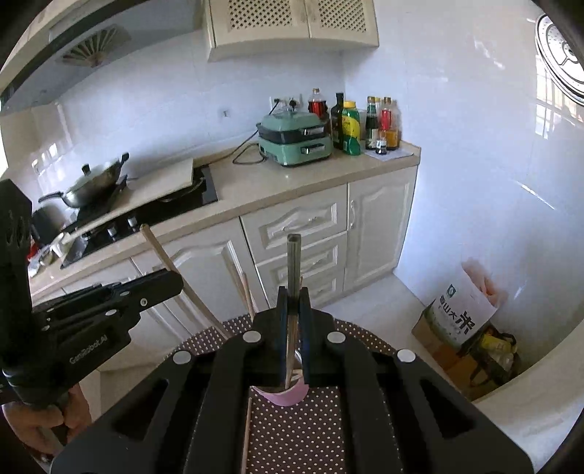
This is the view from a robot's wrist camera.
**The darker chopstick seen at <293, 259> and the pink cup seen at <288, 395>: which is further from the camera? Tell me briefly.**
The pink cup is further away.

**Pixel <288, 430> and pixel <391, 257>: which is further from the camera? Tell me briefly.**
Pixel <391, 257> is further away.

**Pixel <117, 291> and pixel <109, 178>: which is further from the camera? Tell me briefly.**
Pixel <109, 178> is further away.

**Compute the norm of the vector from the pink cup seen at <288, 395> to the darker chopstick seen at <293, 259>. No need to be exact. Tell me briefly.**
My estimate is 248 millimeters.

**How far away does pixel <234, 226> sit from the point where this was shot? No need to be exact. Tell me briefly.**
Depth: 698 millimeters.

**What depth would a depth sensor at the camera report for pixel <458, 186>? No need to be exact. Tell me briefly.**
About 700 millimeters from the camera.

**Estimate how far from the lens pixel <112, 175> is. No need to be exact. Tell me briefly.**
It's about 642 millimeters away.

